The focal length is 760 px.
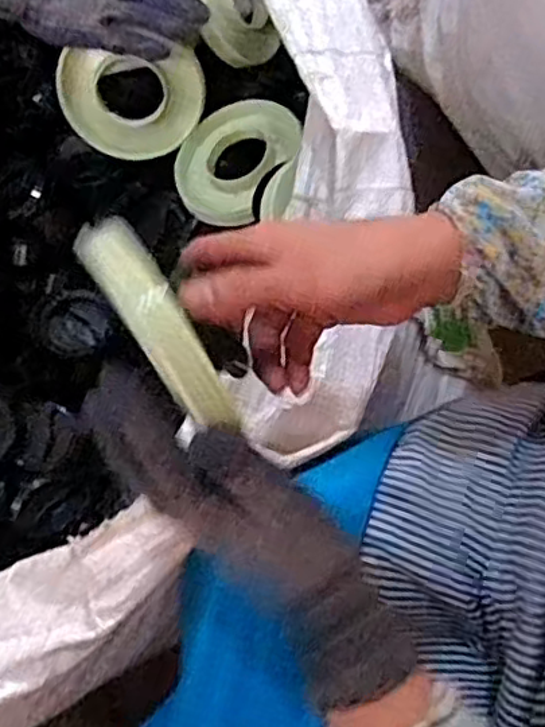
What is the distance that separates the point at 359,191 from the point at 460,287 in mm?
193

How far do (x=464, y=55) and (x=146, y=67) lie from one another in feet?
1.199

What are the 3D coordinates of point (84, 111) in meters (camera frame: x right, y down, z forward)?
(-0.172, -0.238, 0.713)

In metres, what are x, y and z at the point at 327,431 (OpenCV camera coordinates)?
(0.042, 0.046, 0.546)

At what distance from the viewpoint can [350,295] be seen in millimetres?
372

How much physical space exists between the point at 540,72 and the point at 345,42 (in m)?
0.201

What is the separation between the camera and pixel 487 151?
0.857 meters

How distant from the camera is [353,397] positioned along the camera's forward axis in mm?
544

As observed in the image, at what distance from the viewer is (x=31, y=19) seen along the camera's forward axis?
0.680m

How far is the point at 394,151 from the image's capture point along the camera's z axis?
55.8 centimetres

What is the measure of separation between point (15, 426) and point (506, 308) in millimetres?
470

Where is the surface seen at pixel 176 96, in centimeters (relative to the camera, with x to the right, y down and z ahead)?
(-8.8, -25.7, 71.7)

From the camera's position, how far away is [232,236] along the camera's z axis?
39.9 cm

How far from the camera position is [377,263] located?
366 mm

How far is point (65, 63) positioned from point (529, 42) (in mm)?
422

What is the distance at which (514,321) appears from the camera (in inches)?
15.72

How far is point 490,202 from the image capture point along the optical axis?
0.366 m
